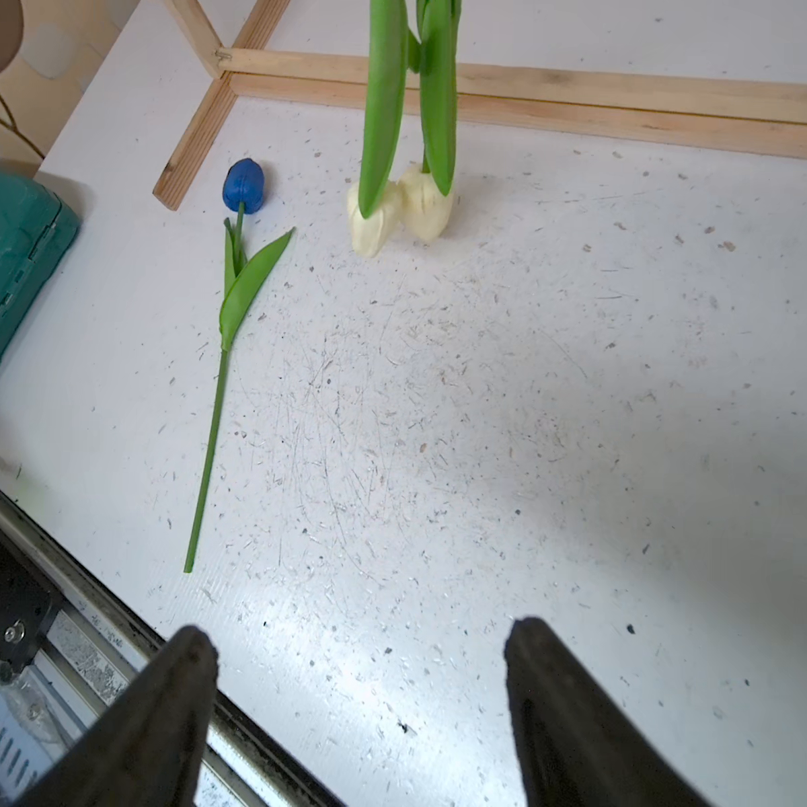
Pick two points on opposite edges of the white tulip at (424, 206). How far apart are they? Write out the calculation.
Real span: about 4.2 cm
Endpoints: (398, 184), (446, 224)
Span in pixels = sqrt((446 - 398)^2 + (224 - 184)^2) = 62 px
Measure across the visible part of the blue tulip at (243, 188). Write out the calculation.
Real span: about 4.1 cm
Endpoints: (242, 207), (245, 158)
Span in pixels = sqrt((245 - 242)^2 + (207 - 158)^2) = 49 px
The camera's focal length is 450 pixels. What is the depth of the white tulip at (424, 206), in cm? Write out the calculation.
Distance from the camera = focal length * real span / span in pixels = 450 * 4.2 / 62 = 30.5 cm
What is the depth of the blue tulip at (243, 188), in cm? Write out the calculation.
Distance from the camera = focal length * real span / span in pixels = 450 * 4.1 / 49 = 37.7 cm
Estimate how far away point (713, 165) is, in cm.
29.1
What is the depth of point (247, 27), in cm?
47.0
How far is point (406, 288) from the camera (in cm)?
33.9
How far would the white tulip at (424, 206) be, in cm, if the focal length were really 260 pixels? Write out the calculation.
Distance from the camera = focal length * real span / span in pixels = 260 * 4.2 / 62 = 17.6 cm
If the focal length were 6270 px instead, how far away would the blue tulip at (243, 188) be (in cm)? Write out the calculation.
Distance from the camera = focal length * real span / span in pixels = 6270 * 4.1 / 49 = 524.6 cm
